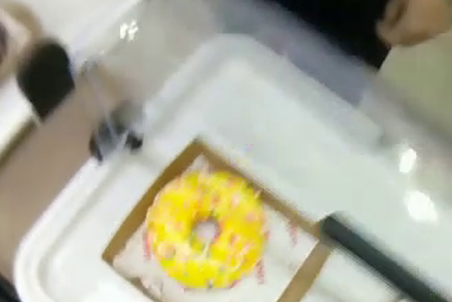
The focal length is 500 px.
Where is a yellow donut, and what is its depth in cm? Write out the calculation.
Location: (206, 238)
Edges: (147, 229), (263, 229)
Size in the image = 263 − 147 = 116 px
Actual size ≈ 9.0 cm
Distance = focal length × actual size ÷ size in the image = 500 × 9.0 ÷ 116 = 38.8 cm
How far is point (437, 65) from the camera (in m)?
1.556
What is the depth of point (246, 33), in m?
0.438
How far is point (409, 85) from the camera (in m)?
1.513
